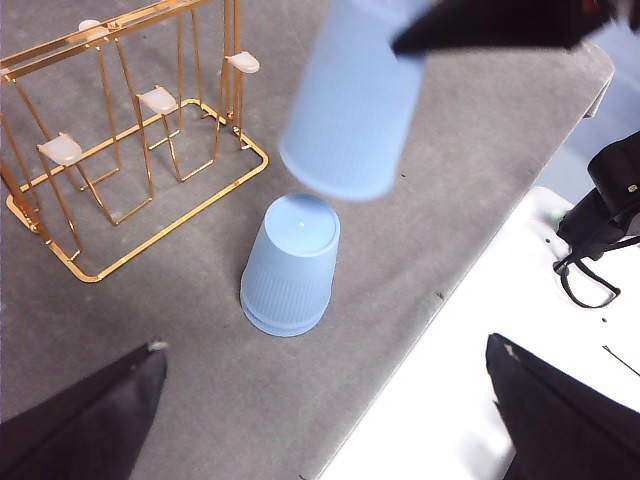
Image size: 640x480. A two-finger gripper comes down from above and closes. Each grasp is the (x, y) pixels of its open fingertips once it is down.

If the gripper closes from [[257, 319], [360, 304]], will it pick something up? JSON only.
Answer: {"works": false, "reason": "misses"}

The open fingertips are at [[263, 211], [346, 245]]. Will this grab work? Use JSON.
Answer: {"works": true}

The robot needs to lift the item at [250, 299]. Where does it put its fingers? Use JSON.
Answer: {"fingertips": [[243, 240], [345, 267]]}

